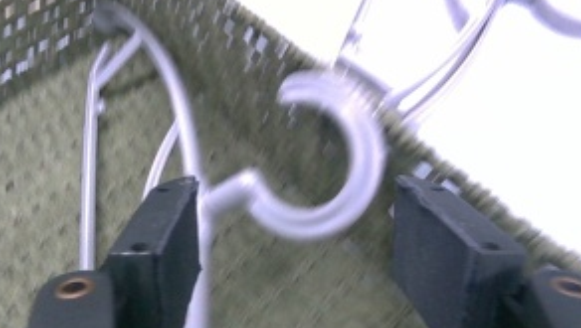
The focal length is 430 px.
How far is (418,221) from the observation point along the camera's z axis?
9.4 cm

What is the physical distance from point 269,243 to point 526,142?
0.591 feet

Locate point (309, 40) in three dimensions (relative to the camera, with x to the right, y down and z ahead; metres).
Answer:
(0.014, -0.094, 0.337)

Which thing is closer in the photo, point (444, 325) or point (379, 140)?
point (444, 325)

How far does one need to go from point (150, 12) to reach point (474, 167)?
0.773ft

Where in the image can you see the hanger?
[367,158]

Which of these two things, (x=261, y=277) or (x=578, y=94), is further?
(x=578, y=94)

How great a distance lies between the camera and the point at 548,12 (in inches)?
13.60

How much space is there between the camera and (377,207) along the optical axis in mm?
209

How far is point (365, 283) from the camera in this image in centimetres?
24.0

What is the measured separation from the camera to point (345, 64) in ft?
1.064

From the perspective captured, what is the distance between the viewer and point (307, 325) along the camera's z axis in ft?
0.753

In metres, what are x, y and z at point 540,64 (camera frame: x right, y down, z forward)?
(0.178, -0.071, 0.322)

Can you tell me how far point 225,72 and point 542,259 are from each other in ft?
0.609

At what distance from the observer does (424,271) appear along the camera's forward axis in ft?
0.297

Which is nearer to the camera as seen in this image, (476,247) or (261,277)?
(476,247)

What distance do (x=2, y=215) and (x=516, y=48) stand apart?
0.374 meters

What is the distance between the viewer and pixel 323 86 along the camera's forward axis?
6.67 inches
